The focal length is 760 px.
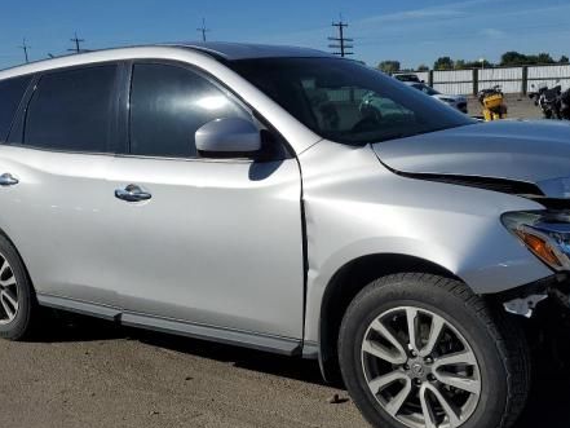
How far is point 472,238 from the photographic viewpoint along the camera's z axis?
2993mm

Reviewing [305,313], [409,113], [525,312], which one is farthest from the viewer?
[409,113]

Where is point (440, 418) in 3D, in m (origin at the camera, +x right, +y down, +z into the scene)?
(0.67, 0.89, 3.27)

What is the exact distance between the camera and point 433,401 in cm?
327

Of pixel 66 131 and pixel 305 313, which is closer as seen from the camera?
pixel 305 313

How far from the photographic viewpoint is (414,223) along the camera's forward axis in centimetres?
312

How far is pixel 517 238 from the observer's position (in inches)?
115

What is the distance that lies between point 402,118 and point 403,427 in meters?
1.74

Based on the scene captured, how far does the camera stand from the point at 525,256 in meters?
2.91

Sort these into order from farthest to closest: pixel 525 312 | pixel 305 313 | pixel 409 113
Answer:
pixel 409 113
pixel 305 313
pixel 525 312

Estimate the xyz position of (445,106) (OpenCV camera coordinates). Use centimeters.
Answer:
(100, -67, 473)

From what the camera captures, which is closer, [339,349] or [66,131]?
[339,349]

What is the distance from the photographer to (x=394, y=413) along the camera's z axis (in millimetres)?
3346

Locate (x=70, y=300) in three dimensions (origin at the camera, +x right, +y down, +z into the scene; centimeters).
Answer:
(-131, 53, 471)

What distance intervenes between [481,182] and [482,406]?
3.00 feet

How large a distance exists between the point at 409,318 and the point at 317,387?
1125 mm

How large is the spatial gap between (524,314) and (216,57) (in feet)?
7.02

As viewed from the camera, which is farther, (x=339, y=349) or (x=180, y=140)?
(x=180, y=140)

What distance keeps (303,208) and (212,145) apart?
0.53m

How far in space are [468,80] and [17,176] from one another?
50381mm

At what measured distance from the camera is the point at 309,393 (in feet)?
13.4

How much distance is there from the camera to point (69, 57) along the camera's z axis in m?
4.95

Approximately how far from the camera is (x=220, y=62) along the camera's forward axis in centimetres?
406
